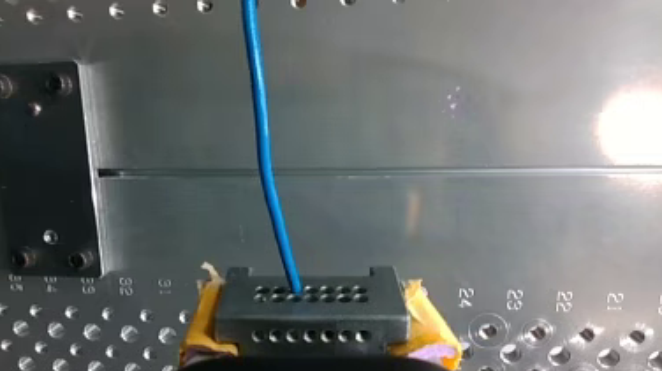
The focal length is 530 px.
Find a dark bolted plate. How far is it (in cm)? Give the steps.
Position in the image: (41, 166)
Edge pixels: (32, 63), (51, 275)
Size in pixels = sqrt((51 - 32)^2 + (275 - 63)^2) = 213 px
Real size: about 9.9 cm
Depth = focal length * real size / size in pixels = 530 * 9.9 / 213 = 24.6 cm
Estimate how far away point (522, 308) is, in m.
0.230
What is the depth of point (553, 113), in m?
0.211
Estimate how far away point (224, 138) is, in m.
0.235
